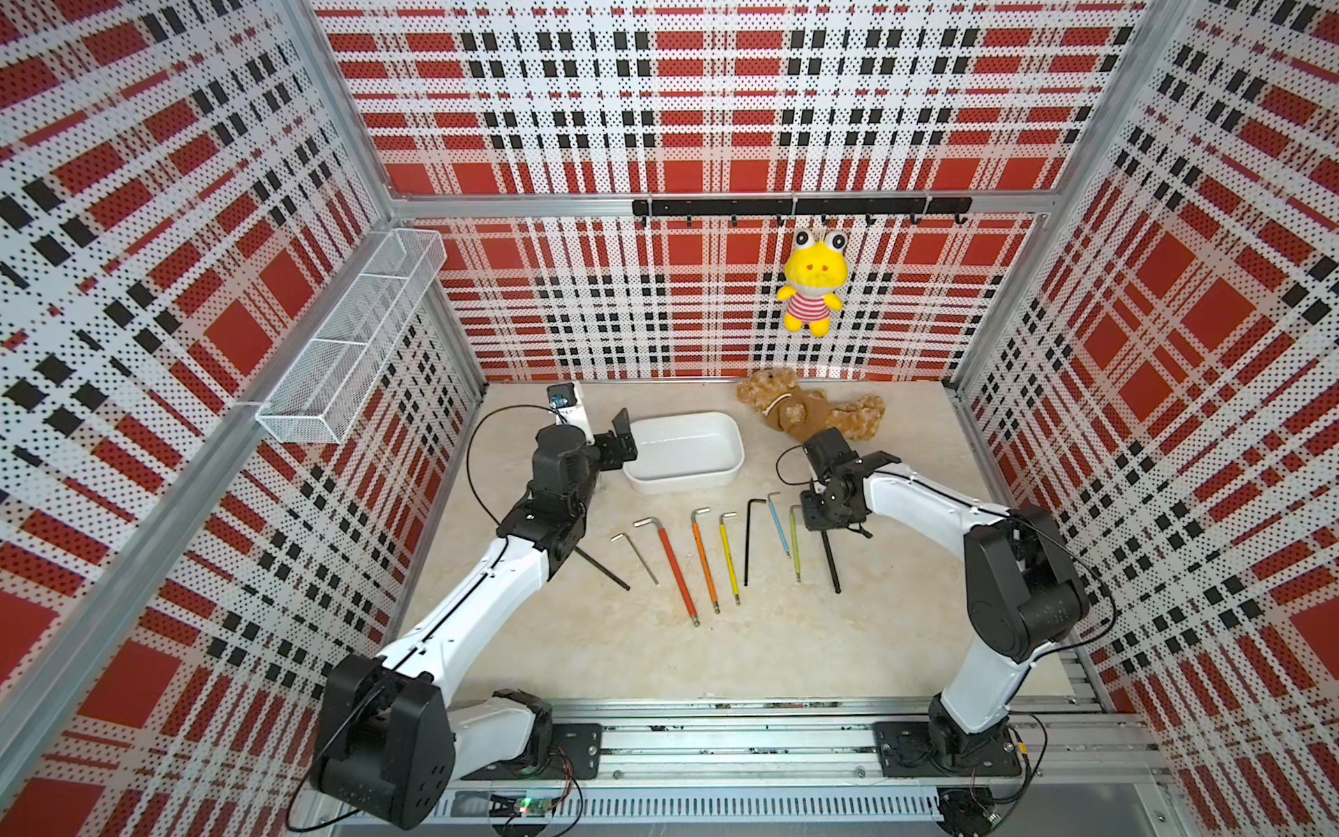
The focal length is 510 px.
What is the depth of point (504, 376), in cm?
128.0
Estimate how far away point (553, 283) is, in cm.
107.4
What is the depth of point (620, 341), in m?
1.213
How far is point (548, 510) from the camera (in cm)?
63.2
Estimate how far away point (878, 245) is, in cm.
101.1
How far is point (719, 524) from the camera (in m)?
0.995
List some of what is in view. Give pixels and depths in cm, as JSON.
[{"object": "red handled hex key", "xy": [667, 547], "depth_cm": 95.9}, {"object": "orange handled hex key", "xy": [704, 559], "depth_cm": 94.4}, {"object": "yellow handled hex key", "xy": [728, 551], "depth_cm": 95.9}, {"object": "small silver hex key", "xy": [621, 534], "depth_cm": 97.7}, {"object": "yellow frog plush toy", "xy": [815, 267], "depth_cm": 93.0}]
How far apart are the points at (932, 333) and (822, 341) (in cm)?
24.8
